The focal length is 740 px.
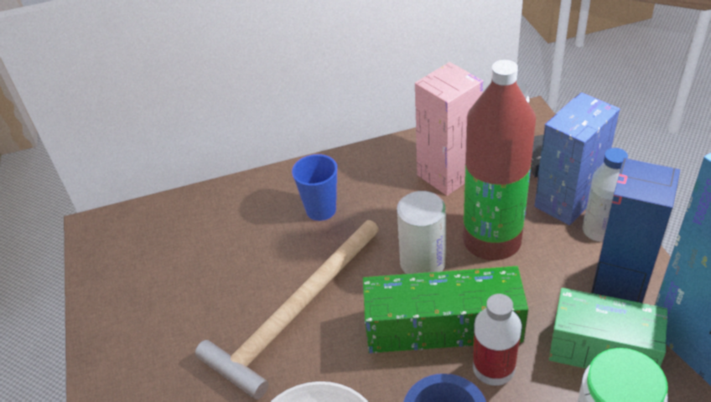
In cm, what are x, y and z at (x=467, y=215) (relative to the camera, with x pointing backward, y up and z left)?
(-106.5, -2.1, -16.0)

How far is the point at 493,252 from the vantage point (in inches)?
42.54

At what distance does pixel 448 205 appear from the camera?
46.47 inches

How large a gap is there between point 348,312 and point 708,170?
19.77 inches

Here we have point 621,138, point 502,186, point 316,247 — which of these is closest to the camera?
point 502,186

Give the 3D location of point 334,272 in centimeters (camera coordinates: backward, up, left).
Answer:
(-107.9, -10.4, 3.1)

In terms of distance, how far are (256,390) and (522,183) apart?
441 millimetres

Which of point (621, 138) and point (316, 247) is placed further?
point (621, 138)

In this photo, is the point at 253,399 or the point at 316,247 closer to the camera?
the point at 253,399

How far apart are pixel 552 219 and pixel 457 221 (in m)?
0.14

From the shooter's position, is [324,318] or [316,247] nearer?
[324,318]

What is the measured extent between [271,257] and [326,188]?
13.5 cm

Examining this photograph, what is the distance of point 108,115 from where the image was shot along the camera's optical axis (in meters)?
1.27

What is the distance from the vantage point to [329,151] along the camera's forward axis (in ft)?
4.25

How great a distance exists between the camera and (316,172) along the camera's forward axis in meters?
1.18

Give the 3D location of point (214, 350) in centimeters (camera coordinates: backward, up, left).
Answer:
(-98.9, -19.9, 18.8)

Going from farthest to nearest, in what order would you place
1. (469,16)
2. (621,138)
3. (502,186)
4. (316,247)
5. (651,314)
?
(621,138) → (469,16) → (316,247) → (502,186) → (651,314)

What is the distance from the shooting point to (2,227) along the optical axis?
227.0 cm

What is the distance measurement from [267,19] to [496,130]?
0.49 m

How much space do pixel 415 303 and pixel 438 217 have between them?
122 mm

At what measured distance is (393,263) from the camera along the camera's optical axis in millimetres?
1105

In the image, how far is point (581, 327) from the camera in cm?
91.7

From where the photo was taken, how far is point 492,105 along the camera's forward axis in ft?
3.02
